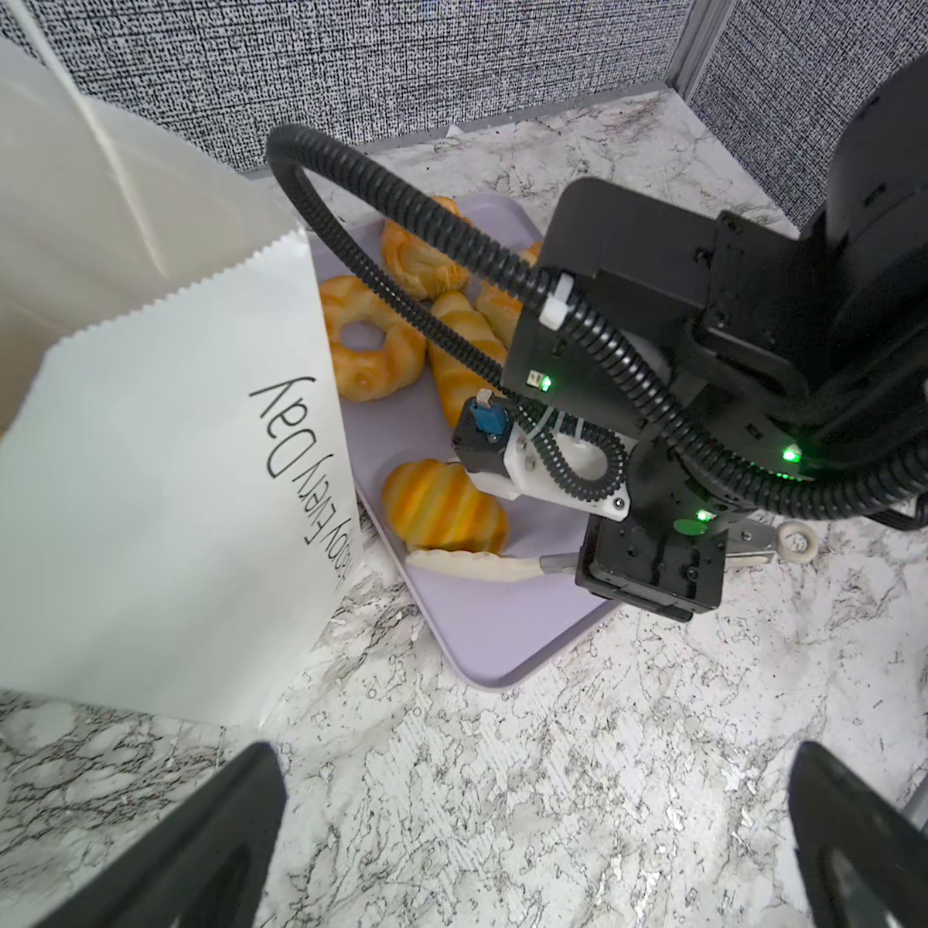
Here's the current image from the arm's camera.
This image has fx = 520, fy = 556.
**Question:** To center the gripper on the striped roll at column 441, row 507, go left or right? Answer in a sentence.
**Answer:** The striped roll at column 441, row 507 is positioned to the gripper's left.

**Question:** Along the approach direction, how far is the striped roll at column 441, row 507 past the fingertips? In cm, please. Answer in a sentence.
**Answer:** The forward offset of the striped roll at column 441, row 507 from the gripper's fingertips along the gripper's axis is 24.1 cm.

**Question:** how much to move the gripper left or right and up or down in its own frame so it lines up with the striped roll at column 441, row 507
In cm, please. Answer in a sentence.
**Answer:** In the tool frame, pointing the fingers straight at the striped roll at column 441, row 507 calls for a shift of 5.6 cm left and 8.7 cm down.

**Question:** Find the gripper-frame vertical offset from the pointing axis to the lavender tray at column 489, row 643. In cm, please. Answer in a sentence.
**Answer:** The TCP, moving up or down in the end effector's frame to center on the lavender tray at column 489, row 643, needs to go 16.9 cm down.

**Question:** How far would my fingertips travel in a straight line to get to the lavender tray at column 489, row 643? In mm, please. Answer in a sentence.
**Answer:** Measured at the fingertips, my distance to the lavender tray at column 489, row 643 is 270 mm.

